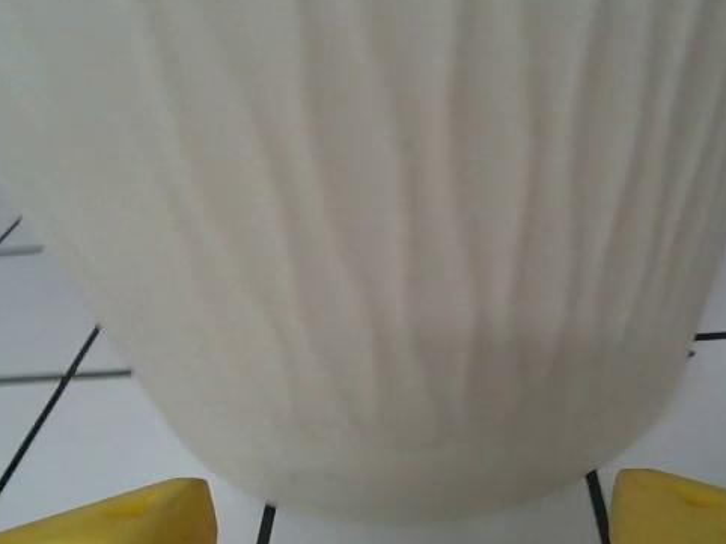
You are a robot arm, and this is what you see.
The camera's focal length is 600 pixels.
Operator: depth from camera for the point at (701, 339)
Robot: around 21 cm
Operator: please estimate depth for the point at (454, 470)
Robot: around 15 cm
Operator: Between the point at (401, 89) and the point at (311, 339), how much farther out is the latter?
Robot: around 4 cm
Operator: what is distance of the point at (217, 11) to the camera
Robot: around 8 cm
Operator: Could you estimate how far the point at (38, 168) is from the camera?
Robot: around 11 cm
Operator: In three-dimensional space, how far apart are the point at (454, 470) and the point at (311, 339)?
Robot: around 6 cm
Operator: How far into the scene is the point at (240, 174), counting from the camera?
Robot: around 10 cm
